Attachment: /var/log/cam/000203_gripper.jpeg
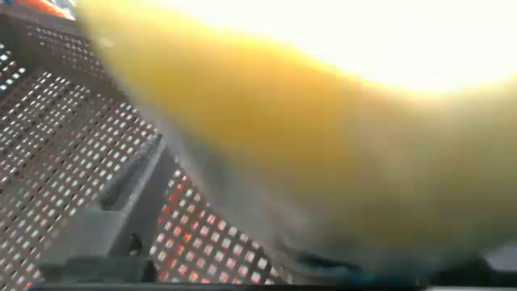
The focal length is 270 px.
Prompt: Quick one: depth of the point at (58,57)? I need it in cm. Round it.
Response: approx. 32 cm

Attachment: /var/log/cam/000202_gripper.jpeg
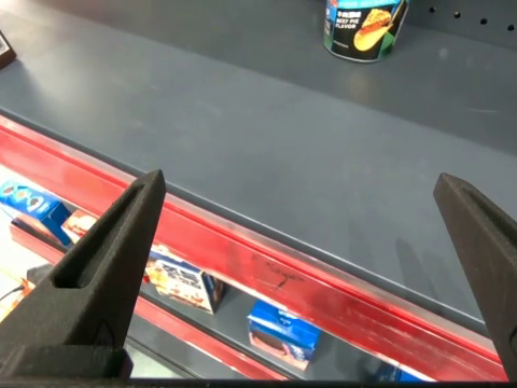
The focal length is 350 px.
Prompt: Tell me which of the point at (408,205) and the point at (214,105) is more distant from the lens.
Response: the point at (214,105)

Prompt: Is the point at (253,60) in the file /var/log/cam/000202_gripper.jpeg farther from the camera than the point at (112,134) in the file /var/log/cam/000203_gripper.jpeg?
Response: yes

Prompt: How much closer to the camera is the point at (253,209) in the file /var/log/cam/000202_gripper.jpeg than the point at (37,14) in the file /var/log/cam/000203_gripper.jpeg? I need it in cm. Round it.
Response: 5 cm

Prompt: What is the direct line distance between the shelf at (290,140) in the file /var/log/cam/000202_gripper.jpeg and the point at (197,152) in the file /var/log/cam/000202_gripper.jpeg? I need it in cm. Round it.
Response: approx. 7 cm

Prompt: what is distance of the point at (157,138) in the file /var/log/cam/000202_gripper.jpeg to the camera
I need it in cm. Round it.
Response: approx. 29 cm

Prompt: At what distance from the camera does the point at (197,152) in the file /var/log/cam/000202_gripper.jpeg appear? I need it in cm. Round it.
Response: approx. 28 cm

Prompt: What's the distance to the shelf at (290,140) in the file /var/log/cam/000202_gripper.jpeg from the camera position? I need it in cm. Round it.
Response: approx. 28 cm

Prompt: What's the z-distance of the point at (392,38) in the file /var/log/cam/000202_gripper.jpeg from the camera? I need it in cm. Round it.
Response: approx. 34 cm

